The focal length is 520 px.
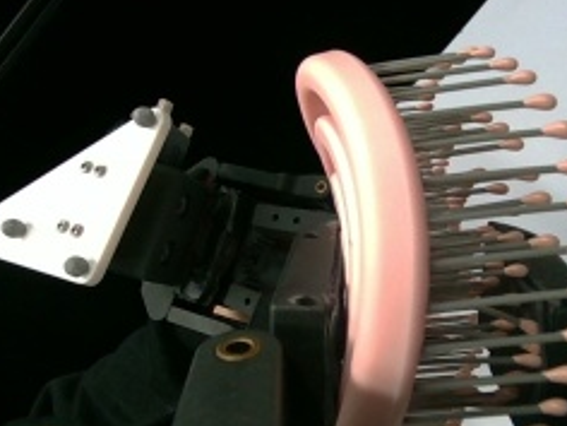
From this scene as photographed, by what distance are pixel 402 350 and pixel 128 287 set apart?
1.124m

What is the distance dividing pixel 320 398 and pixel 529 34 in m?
0.520

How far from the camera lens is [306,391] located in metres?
0.073

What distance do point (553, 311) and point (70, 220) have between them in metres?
0.163

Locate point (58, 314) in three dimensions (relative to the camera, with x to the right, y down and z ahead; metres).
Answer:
(-0.448, 0.205, 1.129)

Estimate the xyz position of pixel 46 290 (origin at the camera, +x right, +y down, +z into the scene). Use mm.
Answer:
(-458, 152, 1100)

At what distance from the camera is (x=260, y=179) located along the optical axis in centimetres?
22.3

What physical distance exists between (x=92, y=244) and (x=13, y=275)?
99.5 centimetres

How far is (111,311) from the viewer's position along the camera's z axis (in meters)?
1.146

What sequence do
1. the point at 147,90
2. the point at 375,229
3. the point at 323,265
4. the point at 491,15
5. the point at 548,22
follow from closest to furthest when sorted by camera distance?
the point at 375,229 → the point at 323,265 → the point at 548,22 → the point at 491,15 → the point at 147,90

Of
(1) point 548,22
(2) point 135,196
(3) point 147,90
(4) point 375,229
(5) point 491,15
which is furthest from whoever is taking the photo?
(3) point 147,90

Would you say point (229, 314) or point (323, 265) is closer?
point (323, 265)

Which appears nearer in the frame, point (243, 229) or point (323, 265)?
point (323, 265)

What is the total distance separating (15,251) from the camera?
0.192 meters

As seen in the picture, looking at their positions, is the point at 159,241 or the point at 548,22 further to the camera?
the point at 548,22

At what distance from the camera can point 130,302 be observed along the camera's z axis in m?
1.146

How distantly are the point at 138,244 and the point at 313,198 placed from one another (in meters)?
0.068

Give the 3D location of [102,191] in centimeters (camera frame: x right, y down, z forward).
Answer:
(-6.1, -0.7, 18.9)

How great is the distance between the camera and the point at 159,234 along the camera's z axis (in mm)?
207

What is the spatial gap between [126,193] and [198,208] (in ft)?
0.134

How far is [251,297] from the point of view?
21.3 centimetres

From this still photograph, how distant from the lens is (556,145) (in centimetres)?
39.5

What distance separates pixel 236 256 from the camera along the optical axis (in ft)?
0.735
